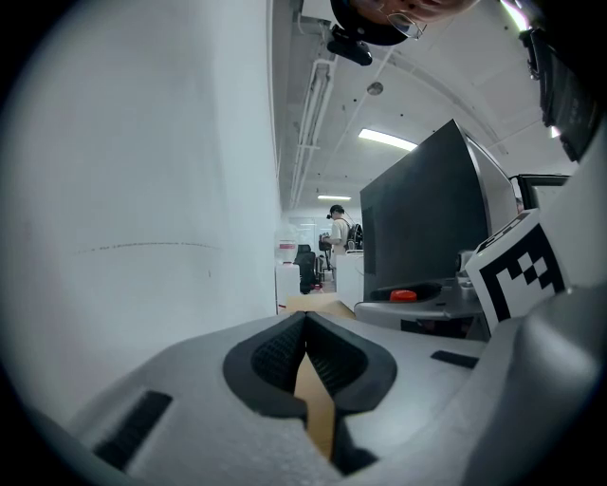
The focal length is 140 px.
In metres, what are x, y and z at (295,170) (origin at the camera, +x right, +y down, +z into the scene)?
(-0.198, -1.627, 3.056)

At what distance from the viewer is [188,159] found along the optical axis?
155 mm

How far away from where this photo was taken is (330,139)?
2845mm

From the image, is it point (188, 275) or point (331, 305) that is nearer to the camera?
point (188, 275)

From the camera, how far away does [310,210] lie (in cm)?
464.3

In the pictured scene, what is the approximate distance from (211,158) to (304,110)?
203.9 cm

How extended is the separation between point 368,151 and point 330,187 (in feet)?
5.75

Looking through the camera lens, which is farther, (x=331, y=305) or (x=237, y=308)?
(x=331, y=305)

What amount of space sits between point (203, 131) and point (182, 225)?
0.547 ft

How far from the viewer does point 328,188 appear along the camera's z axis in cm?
461.2

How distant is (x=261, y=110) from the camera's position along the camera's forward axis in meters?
0.62

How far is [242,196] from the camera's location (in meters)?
0.44

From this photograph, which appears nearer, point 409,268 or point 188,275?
point 188,275

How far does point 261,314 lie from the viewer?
0.66 meters

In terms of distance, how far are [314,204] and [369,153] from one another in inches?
88.90

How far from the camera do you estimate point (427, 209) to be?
0.20m

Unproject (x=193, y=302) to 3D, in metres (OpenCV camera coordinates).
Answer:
(-0.157, 0.086, 0.166)

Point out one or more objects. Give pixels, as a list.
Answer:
- standing person (339, 227)
